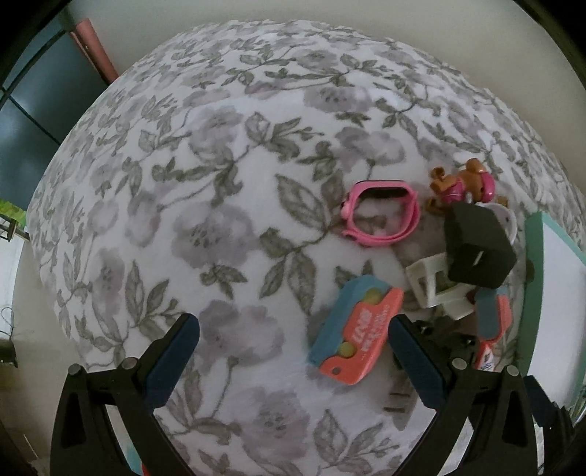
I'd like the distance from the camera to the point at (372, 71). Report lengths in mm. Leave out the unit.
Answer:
220
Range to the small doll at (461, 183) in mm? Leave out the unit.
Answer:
146
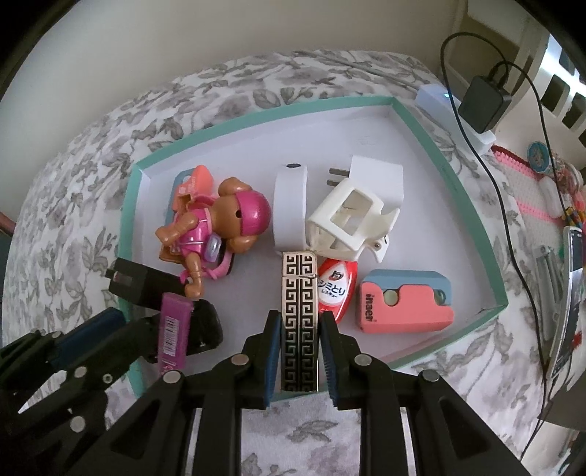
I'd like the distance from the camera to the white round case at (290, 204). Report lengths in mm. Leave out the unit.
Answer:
129
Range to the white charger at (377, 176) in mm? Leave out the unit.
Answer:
152
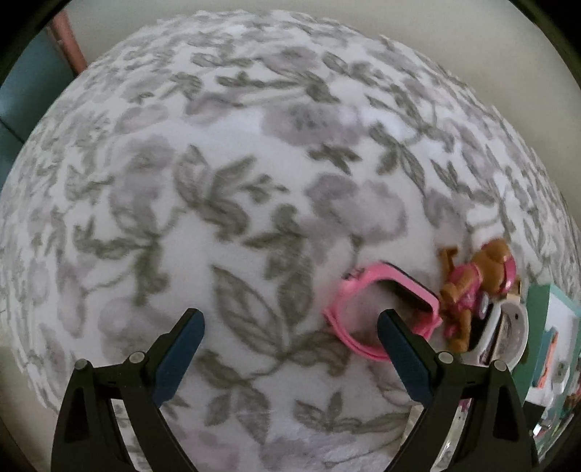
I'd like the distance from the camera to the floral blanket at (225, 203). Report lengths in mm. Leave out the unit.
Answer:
129
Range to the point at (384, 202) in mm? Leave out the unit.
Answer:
135
